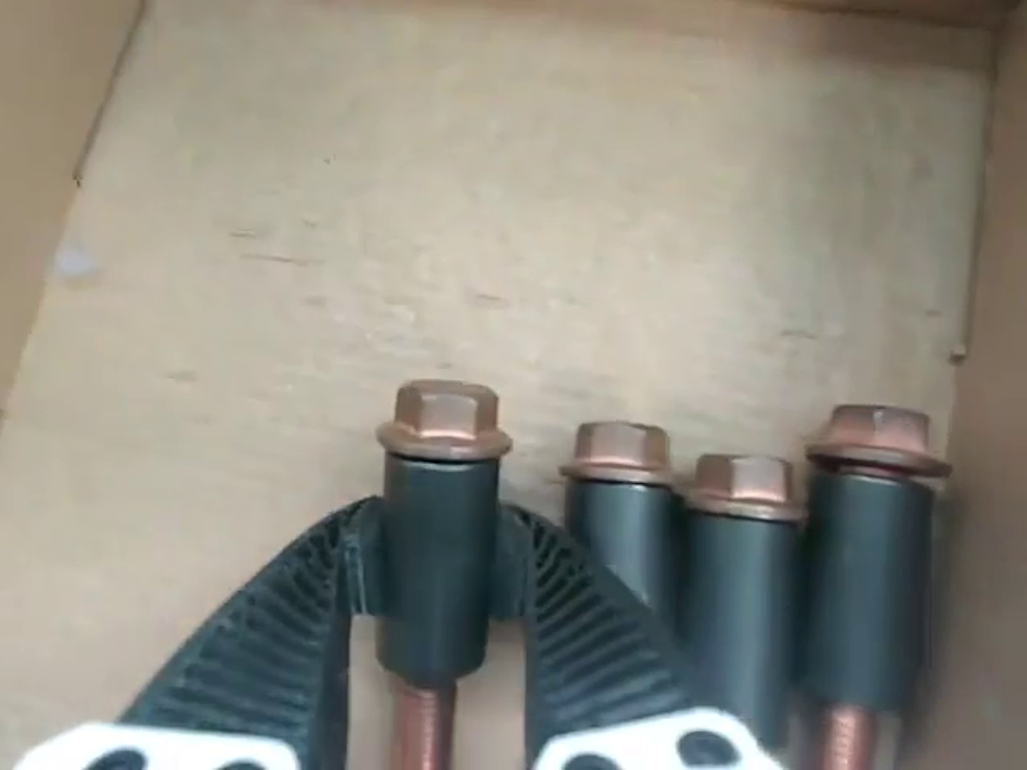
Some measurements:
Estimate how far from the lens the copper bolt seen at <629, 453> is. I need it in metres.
0.115m.

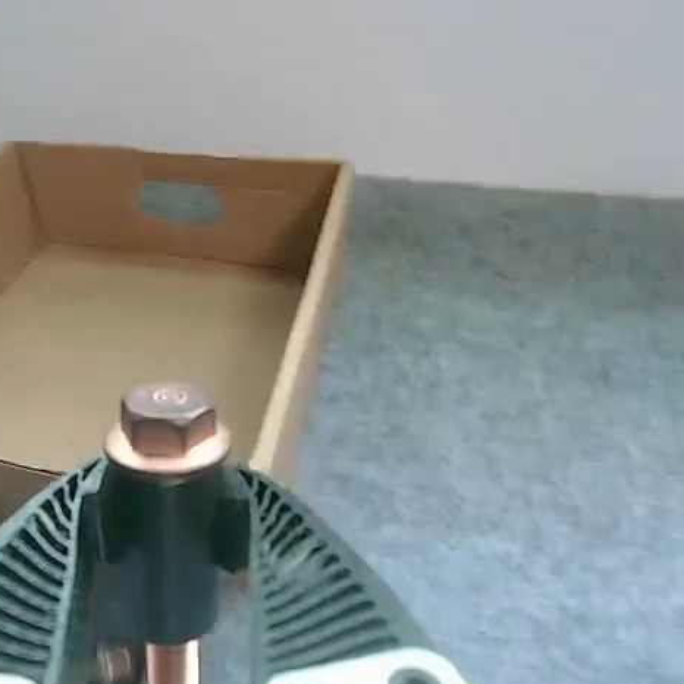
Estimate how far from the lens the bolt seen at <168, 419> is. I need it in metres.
0.106m.

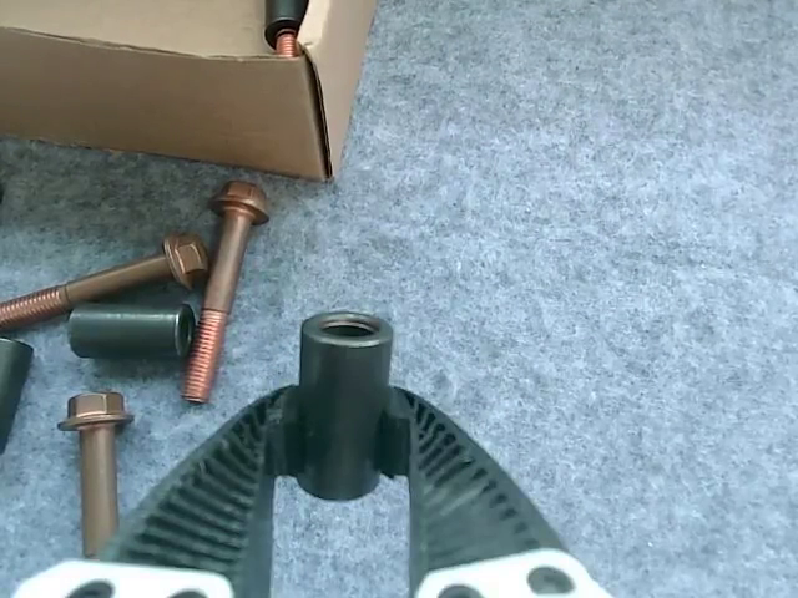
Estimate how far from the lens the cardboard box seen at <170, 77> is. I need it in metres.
0.158m.

